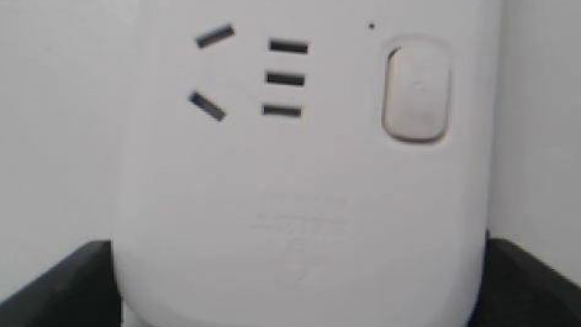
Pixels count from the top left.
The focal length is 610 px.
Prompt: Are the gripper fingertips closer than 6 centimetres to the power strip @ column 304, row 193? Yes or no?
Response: Yes.

